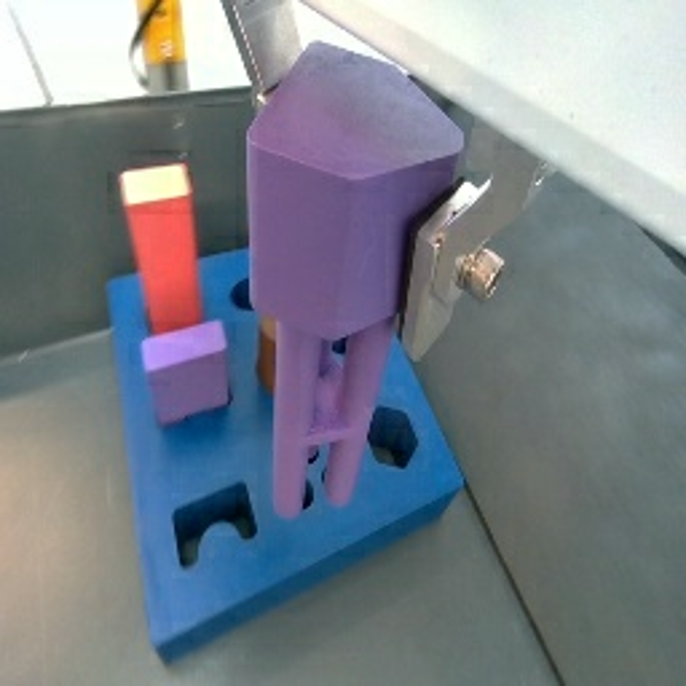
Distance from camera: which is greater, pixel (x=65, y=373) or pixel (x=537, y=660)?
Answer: pixel (x=65, y=373)
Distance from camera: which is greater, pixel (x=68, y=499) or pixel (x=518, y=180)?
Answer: pixel (x=68, y=499)
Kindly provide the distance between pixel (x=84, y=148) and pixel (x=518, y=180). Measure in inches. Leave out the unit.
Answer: 13.6
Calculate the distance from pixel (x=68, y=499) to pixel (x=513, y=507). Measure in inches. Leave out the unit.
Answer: 14.0
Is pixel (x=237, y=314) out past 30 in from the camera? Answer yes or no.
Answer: no
